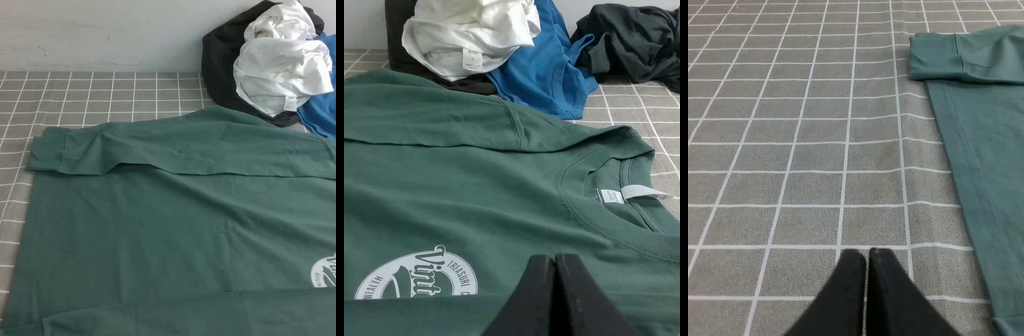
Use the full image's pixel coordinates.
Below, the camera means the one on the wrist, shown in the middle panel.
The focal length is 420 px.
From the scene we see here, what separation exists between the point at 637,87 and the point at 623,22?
0.094 m

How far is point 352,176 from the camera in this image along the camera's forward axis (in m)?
0.426

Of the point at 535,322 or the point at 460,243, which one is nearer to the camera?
the point at 535,322

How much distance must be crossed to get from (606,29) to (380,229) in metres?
0.423

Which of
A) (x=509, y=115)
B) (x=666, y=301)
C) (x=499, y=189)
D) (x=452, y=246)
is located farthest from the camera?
(x=509, y=115)

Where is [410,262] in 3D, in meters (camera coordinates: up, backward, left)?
(-0.073, -0.331, 0.078)

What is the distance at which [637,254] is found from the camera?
33.1 cm

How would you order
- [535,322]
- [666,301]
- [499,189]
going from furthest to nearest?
[499,189], [666,301], [535,322]

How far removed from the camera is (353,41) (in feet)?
2.490

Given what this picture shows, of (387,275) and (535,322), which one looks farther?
(387,275)

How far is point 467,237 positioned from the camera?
1.144 feet

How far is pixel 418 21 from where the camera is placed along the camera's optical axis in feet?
1.948

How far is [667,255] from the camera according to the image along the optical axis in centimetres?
32.7

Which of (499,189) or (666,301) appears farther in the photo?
(499,189)

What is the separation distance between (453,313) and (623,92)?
42.3 cm

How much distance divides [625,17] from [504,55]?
0.184m

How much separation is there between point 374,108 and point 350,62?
0.763ft

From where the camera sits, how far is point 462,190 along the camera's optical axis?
40.6 centimetres

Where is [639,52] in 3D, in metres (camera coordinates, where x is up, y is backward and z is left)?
(0.164, -0.595, -0.181)

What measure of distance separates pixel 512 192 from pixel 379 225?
0.394 feet

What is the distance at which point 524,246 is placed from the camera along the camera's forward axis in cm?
34.2

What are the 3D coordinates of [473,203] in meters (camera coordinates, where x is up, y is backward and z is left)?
(-0.033, -0.388, 0.035)

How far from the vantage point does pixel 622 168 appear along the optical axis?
1.433 ft
